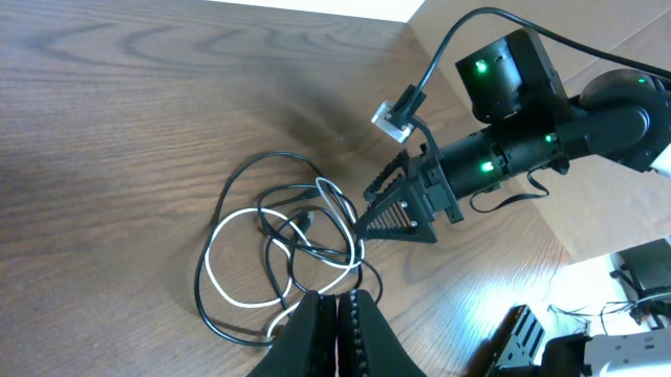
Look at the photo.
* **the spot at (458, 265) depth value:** 61 cm.
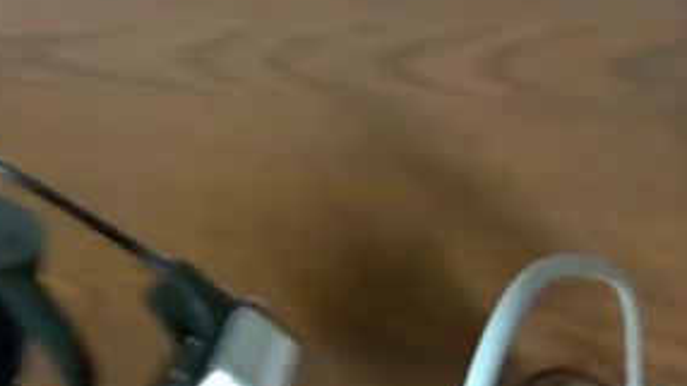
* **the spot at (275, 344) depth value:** 28 cm.
